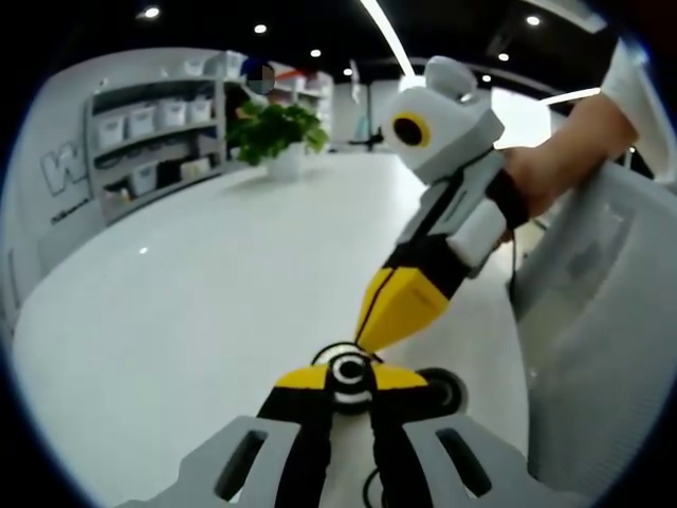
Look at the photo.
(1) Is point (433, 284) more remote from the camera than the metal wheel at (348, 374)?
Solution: No
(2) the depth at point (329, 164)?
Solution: 103.0 cm
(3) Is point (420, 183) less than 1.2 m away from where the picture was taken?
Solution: Yes
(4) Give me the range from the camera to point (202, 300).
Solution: 20.1 cm
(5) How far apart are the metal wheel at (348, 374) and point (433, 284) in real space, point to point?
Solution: 7.3 cm
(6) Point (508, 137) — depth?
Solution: 326.1 cm
